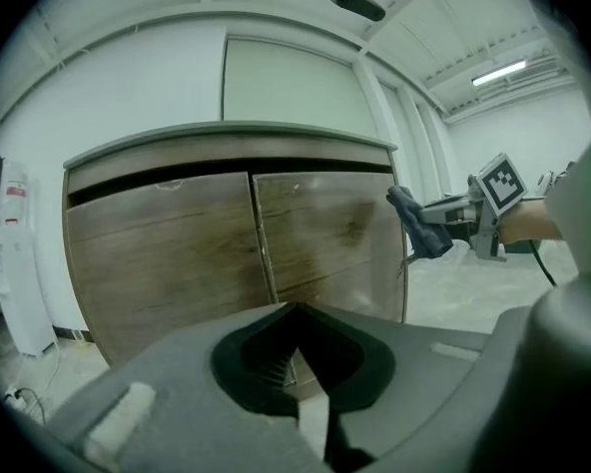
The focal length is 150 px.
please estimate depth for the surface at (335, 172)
0.284 meters
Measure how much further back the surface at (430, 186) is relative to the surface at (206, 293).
1.442 meters
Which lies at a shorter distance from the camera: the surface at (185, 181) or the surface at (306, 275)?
The surface at (185, 181)
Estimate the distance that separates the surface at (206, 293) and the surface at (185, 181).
0.175 meters
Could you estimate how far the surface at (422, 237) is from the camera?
0.222 meters
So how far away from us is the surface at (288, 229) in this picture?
0.250 meters
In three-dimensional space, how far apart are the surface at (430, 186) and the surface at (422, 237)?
2.327 meters
